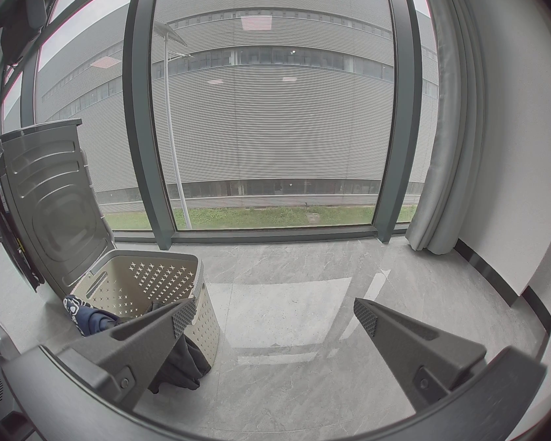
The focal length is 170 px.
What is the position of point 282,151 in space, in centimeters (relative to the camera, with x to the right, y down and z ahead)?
(4.3, -38.8, 91.5)

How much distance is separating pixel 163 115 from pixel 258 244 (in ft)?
3.160

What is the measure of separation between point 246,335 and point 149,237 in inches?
37.64

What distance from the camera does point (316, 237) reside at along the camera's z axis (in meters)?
1.111

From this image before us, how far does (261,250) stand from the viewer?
1.030 metres

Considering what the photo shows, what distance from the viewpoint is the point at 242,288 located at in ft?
2.543

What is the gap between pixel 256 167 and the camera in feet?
3.113

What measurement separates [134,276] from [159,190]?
0.595 metres

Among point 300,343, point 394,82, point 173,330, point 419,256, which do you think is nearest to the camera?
point 173,330

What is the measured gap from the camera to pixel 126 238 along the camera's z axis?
101.4cm

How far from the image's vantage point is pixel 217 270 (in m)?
0.871

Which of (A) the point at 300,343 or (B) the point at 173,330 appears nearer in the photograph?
(B) the point at 173,330

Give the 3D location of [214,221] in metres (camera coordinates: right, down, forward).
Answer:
(-0.403, 0.008, 1.100)

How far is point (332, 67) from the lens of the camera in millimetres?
693

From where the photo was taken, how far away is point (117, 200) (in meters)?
0.938

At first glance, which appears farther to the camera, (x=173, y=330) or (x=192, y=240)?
(x=192, y=240)

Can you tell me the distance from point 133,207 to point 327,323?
1.353 m

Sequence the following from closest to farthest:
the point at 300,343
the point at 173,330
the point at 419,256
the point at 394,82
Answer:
the point at 173,330 → the point at 300,343 → the point at 394,82 → the point at 419,256

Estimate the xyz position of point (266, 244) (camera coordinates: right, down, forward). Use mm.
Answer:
(-57, 153, 1086)

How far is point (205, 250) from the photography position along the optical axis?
1019 mm

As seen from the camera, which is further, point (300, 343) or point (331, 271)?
point (331, 271)

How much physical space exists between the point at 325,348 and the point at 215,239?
0.852 metres

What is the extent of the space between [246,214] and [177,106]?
2.506ft
